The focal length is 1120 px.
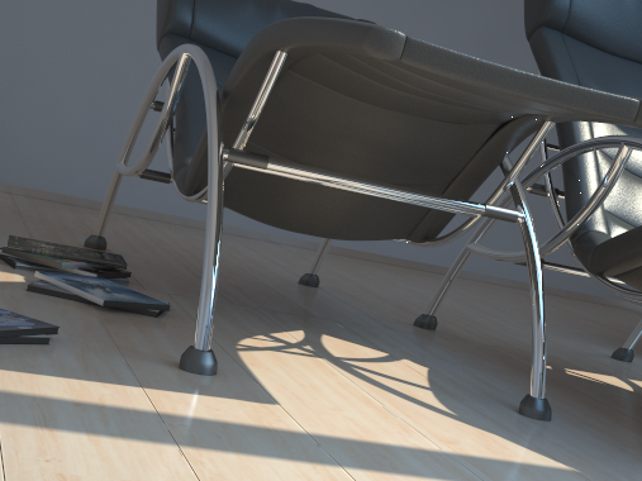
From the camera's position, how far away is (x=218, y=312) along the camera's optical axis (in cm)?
300

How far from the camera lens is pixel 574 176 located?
117 inches

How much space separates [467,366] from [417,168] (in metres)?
0.58

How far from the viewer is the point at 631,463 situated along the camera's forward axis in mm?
2161

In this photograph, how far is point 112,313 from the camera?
265cm

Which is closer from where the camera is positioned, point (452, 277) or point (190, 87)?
point (190, 87)

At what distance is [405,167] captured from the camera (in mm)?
2715

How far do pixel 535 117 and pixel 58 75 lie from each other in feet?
10.6

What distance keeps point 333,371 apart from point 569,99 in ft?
2.79

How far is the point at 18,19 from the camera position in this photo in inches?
202

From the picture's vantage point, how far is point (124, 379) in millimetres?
2010

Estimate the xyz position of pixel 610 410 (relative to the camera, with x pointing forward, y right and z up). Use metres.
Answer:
(2.73, 0.72, -0.42)

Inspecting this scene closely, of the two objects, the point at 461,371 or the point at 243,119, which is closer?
the point at 243,119

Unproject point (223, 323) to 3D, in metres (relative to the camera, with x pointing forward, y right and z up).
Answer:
(2.84, -0.24, -0.21)

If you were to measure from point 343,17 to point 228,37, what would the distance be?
44 centimetres

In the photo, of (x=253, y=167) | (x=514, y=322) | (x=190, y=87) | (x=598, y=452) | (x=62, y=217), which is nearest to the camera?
(x=598, y=452)

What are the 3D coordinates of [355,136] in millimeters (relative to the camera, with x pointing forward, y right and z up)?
(2590, 80, 241)

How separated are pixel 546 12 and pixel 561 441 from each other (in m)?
1.49

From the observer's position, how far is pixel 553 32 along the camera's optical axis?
10.7 feet

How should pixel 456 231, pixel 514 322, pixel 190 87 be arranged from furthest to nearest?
pixel 514 322 → pixel 190 87 → pixel 456 231

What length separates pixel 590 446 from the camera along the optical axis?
2252 millimetres

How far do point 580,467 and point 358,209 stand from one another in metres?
1.03

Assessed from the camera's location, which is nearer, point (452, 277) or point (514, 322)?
point (452, 277)
